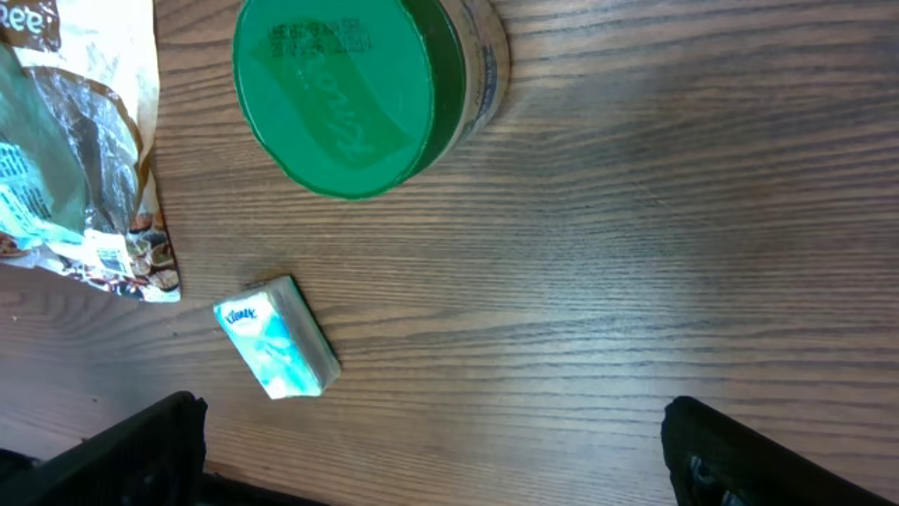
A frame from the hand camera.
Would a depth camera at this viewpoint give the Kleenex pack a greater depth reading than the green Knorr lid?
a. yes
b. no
a. yes
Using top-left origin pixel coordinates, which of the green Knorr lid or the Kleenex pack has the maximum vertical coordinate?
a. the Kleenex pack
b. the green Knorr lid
a. the Kleenex pack
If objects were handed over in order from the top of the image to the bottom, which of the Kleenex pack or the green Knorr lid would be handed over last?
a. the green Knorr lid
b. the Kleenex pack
b. the Kleenex pack
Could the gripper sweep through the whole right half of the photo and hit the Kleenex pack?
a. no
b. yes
a. no
